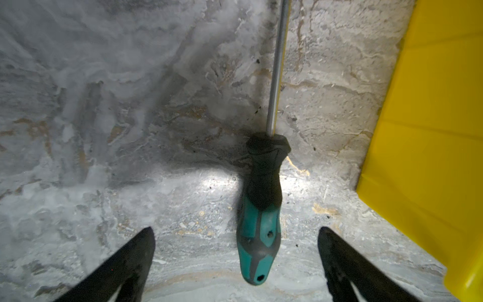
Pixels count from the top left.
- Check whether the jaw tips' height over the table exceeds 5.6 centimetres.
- no
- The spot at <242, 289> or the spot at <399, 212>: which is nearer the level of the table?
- the spot at <242, 289>
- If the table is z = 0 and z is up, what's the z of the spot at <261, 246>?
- about 3.2 centimetres
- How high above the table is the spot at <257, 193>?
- about 2.5 centimetres
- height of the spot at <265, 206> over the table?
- about 2.9 centimetres
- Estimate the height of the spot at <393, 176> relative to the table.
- about 2.7 centimetres
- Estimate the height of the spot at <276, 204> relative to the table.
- about 2.8 centimetres
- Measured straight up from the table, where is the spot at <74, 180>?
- about 0.0 centimetres
